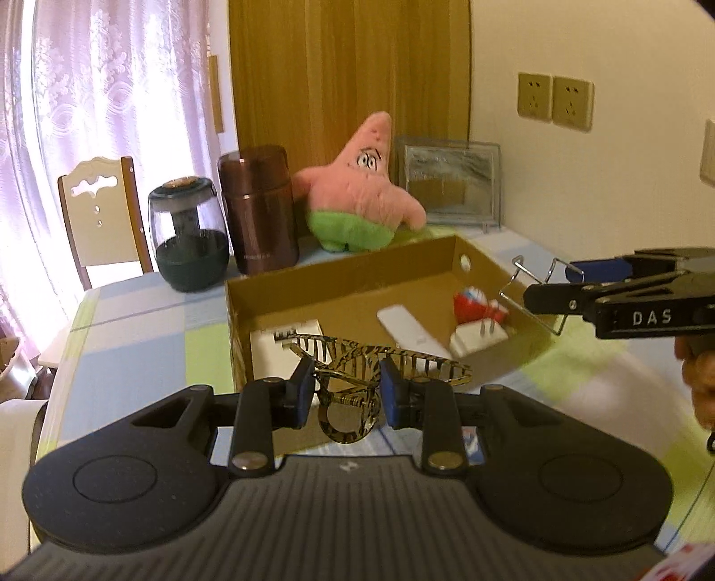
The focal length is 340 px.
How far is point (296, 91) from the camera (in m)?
0.496
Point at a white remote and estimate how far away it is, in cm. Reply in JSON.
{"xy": [409, 331], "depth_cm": 39.2}
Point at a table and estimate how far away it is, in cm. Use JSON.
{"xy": [134, 340], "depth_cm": 38.9}
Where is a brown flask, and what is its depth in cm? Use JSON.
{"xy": [259, 209], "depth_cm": 47.5}
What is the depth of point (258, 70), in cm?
45.2
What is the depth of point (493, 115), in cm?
60.0
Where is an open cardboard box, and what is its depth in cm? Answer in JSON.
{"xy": [340, 267], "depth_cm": 44.1}
